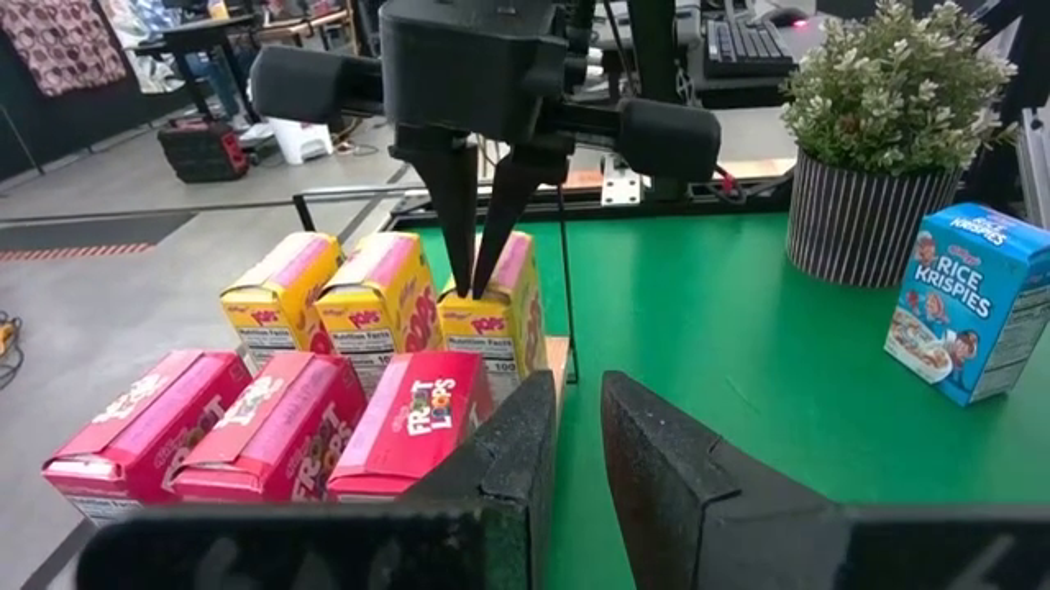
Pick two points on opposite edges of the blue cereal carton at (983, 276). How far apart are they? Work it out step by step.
True span: about 12.9 cm
Edge pixels: (945, 391), (1004, 214)
Apparent span = sqrt((1004 - 945)^2 + (391 - 214)^2) = 187 px
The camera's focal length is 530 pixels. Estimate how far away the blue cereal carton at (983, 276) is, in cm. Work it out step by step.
Depth = focal length * true span / apparent span = 530 * 12.9 / 187 = 36.6 cm
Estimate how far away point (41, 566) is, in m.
1.403
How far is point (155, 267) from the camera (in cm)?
281.8
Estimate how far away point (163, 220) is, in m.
3.357
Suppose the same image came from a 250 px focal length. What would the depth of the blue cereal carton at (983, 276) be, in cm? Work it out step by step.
Depth = focal length * true span / apparent span = 250 * 12.9 / 187 = 17.2 cm
